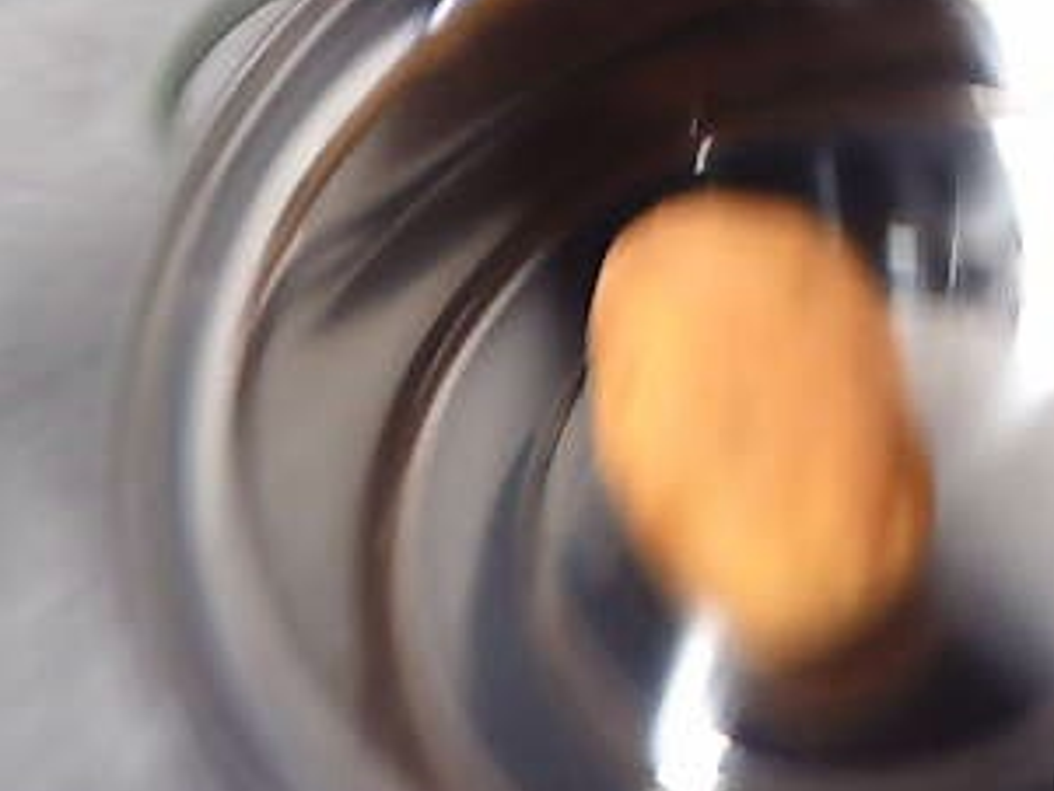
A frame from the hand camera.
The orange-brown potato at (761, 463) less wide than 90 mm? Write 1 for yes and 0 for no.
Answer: 1
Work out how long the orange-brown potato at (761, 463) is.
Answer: 93 mm
